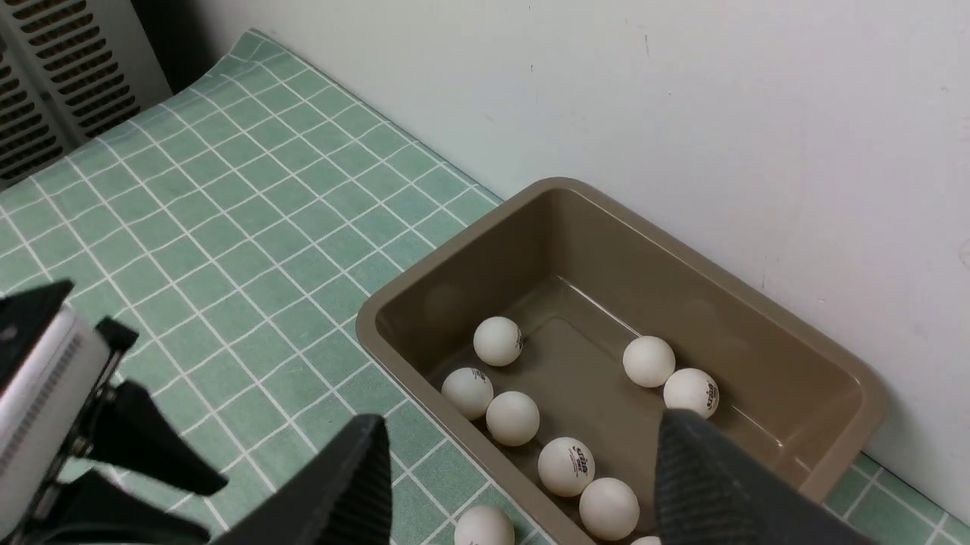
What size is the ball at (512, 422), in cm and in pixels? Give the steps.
Actual size: about 4.1 cm
Opposite edges: (512, 391), (512, 446)
Size in the image = 446 - 391 = 55 px
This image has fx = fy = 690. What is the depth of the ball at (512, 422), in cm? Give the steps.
Distance from the camera = focal length * actual size / size in the image = 690 * 4.1 / 55 = 51.4 cm
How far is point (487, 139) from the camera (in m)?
0.653
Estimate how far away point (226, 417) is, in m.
0.550
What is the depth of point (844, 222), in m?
0.414
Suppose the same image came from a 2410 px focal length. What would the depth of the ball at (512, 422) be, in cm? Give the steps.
Distance from the camera = focal length * actual size / size in the image = 2410 * 4.1 / 55 = 179.7 cm
